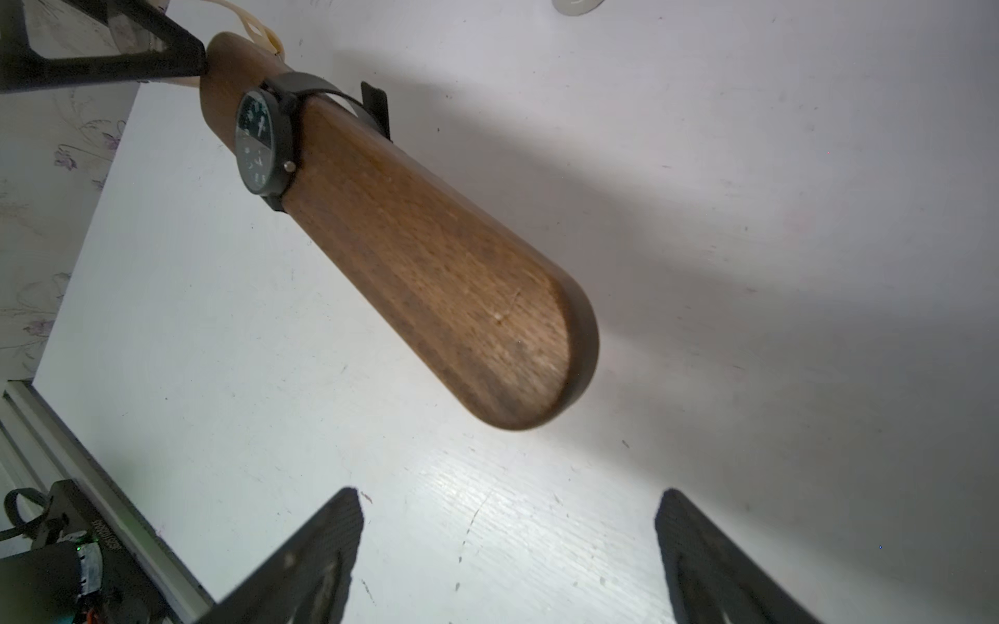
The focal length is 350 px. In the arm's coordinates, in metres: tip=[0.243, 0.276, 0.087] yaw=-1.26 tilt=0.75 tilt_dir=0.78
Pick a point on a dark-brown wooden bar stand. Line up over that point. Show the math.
Dark-brown wooden bar stand: at (411, 254)
Where the gripper would land: (569, 455)
Offset right in the picture ≈ -0.032 m
Offset up in the picture ≈ 0.070 m
Picture right, in the arm's axes = (cos(yaw), sin(yaw)) = (cos(-1.26), sin(-1.26)) = (0.306, -0.952)
Picture up, in the arm's axes = (-sin(yaw), cos(yaw)) = (0.952, 0.306)
Move = offset right × picture right + offset up × picture up = -0.032 × (0.306, -0.952) + 0.070 × (0.952, 0.306) = (0.057, 0.052) m
Target = tip + move = (0.243, 0.276) + (0.057, 0.052) = (0.300, 0.328) m
Length of the move = √(0.057² + 0.052²) = 0.077 m
Lined up before moving (within 0.02 m)? 0.077 ≥ 0.02, so no
